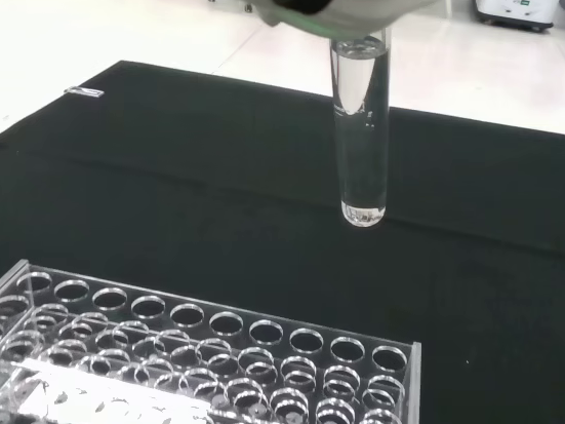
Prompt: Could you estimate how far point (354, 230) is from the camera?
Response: 59.2 cm

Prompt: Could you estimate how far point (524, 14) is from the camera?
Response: 379.9 cm

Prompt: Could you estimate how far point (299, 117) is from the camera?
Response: 82.6 cm

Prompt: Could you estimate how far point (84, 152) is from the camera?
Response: 68.4 cm

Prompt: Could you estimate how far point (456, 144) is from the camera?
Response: 78.9 cm

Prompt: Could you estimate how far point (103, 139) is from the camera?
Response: 71.5 cm

